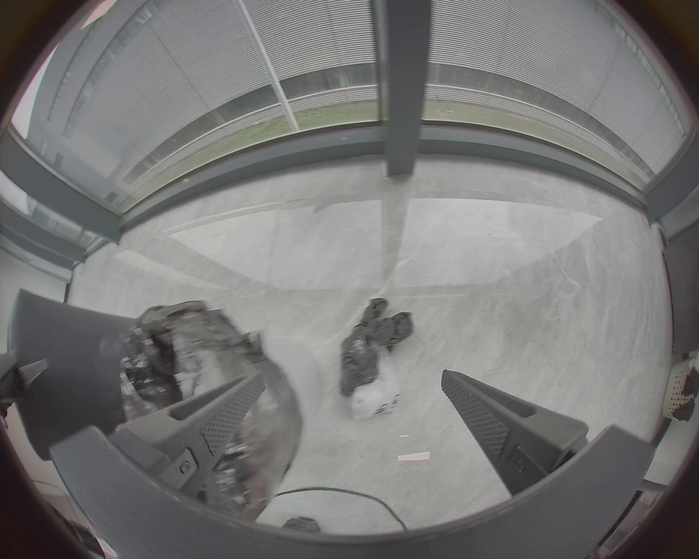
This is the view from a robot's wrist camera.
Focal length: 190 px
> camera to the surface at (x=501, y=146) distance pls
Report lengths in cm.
35.5
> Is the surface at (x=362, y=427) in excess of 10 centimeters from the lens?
Yes
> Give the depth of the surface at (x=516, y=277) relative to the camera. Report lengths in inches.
12.4
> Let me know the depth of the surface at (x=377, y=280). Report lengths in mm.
363
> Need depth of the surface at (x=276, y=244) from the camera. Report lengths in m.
0.424
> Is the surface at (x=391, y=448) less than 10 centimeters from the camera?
No
